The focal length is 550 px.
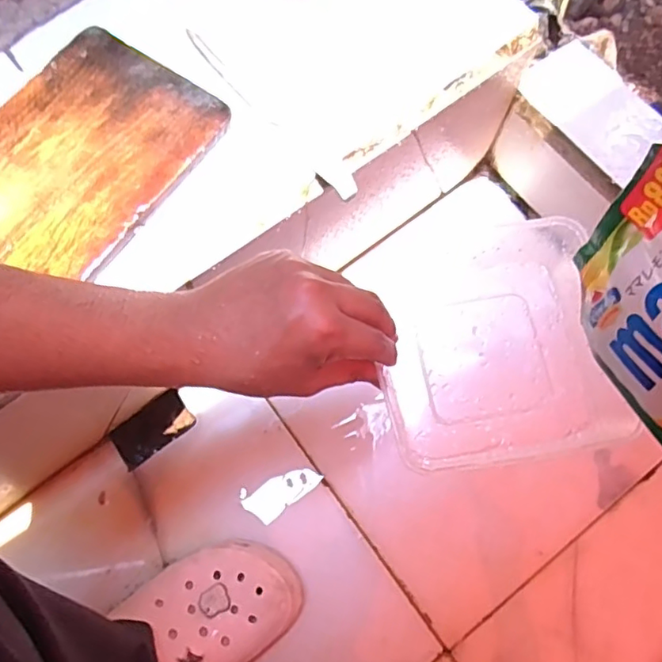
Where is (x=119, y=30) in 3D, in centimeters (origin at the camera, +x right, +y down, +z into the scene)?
(-18.7, -26.5, 48.9)

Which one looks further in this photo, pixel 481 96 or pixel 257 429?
pixel 257 429

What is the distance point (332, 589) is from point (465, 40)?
0.535 metres

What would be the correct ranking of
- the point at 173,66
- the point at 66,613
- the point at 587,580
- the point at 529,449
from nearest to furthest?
the point at 66,613 → the point at 529,449 → the point at 173,66 → the point at 587,580

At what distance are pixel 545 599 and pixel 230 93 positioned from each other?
551mm

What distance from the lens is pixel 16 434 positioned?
18.19 inches

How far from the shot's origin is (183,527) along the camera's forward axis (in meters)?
0.566

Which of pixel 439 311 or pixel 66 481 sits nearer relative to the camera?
pixel 439 311

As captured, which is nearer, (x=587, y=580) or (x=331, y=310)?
(x=331, y=310)

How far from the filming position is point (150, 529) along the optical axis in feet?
1.855

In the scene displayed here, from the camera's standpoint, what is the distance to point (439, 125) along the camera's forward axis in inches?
20.12

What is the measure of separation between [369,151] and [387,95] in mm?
64

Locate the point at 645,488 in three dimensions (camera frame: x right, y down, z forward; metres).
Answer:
(0.324, 0.161, 0.566)

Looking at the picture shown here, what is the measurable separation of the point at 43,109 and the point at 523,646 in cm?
64.2

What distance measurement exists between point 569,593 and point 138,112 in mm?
592

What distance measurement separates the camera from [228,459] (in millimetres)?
586

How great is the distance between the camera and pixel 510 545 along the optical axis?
54.6cm

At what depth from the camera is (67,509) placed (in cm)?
57.1

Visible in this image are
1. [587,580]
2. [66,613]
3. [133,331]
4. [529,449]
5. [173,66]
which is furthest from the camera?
[587,580]

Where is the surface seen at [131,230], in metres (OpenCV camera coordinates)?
(-0.158, -0.079, 0.439)

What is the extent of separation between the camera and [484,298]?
418 millimetres

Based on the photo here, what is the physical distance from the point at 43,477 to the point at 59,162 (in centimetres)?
31.6

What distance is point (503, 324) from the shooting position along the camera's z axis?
0.410m
